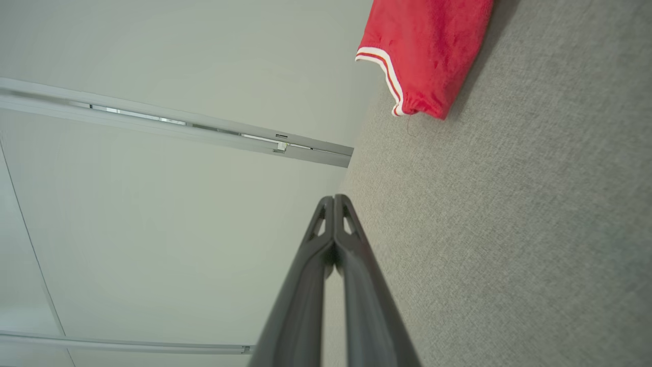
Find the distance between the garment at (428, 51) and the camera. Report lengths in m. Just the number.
0.167
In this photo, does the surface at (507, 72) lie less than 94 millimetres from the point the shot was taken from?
No.
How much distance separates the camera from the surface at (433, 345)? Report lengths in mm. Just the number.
179
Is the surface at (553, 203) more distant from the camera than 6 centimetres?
Yes.
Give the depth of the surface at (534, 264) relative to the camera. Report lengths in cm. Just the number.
12.6
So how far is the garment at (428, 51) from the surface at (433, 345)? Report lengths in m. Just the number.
0.207
